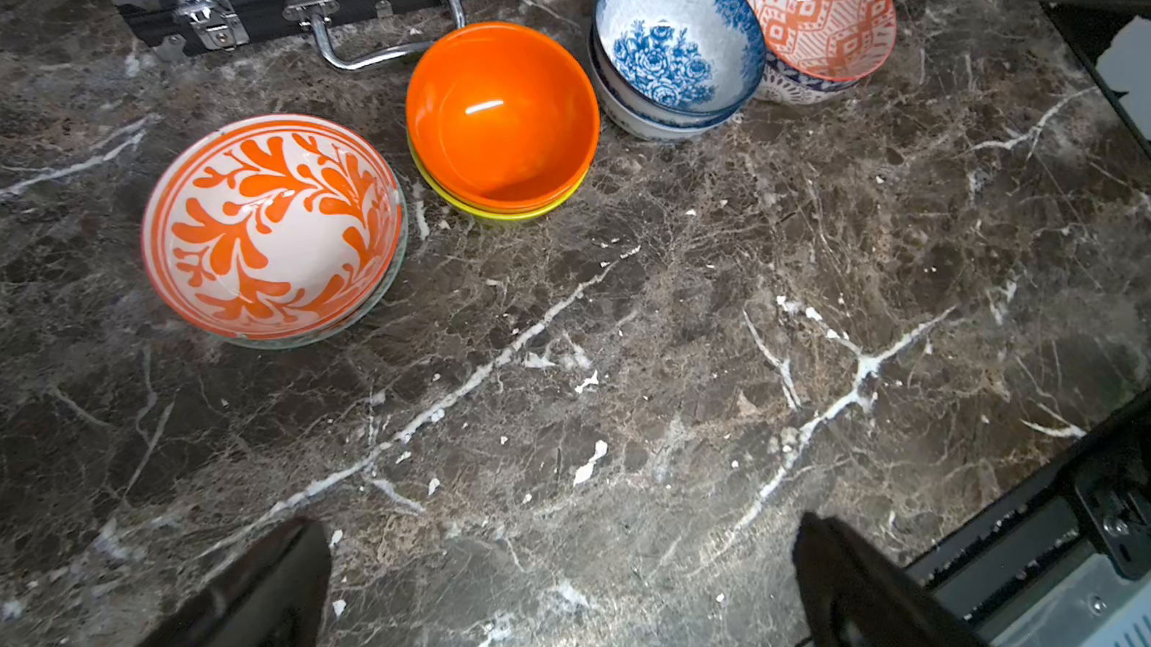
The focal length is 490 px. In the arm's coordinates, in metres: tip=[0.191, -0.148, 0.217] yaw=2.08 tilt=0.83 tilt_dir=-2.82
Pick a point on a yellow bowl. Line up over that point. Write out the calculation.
Yellow bowl: at (478, 213)
Where the gripper would land: (491, 482)
Gap right in the picture ≈ -0.016 m
Gap up in the picture ≈ 0.133 m
Picture right, in the arm's axes = (cos(yaw), sin(yaw)) = (cos(2.08), sin(2.08)) = (-0.487, 0.873)
Picture up, in the arm's axes = (-sin(yaw), cos(yaw)) = (-0.873, -0.487)
Move = gap right × picture right + gap up × picture up = -0.016 × (-0.487, 0.873) + 0.133 × (-0.873, -0.487) = (-0.108, -0.079) m
Target = tip + move = (0.191, -0.148) + (-0.108, -0.079) = (0.083, -0.227) m
Length of the move = √((-0.108)² + (-0.079)²) = 0.134 m
Lined up already (within 0.02 m)? 0.134 ≥ 0.02, so no
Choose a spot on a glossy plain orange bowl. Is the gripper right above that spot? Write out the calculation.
Glossy plain orange bowl: at (502, 101)
Where the gripper would land: (491, 482)
Gap right in the picture ≈ -0.004 m
Gap up in the picture ≈ 0.215 m
Picture right, in the arm's axes = (cos(yaw), sin(yaw)) = (cos(2.08), sin(2.08)) = (-0.487, 0.873)
Picture up, in the arm's axes = (-sin(yaw), cos(yaw)) = (-0.873, -0.487)
Move = gap right × picture right + gap up × picture up = -0.004 × (-0.487, 0.873) + 0.215 × (-0.873, -0.487) = (-0.186, -0.108) m
Target = tip + move = (0.191, -0.148) + (-0.186, -0.108) = (0.005, -0.256) m
Length of the move = √((-0.186)² + (-0.108)²) = 0.215 m
Lined up (within 0.02 m)? 0.215 ≥ 0.02, so no
